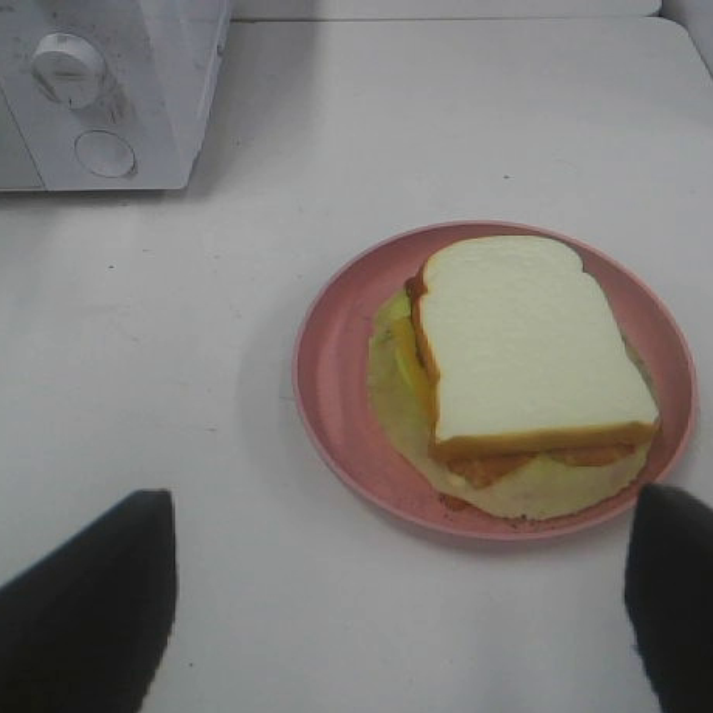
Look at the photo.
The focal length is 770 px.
Relative to the end effector, the sandwich falls on the right.
In the photo, the round knob at pixel (67,62) is found to the left of the gripper.
The alignment correction needed for the microwave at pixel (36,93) in the gripper frame is 8.0 inches left and 1.8 inches up.
The separation between the fingertips and the pink plate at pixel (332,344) measures 12.6 inches.
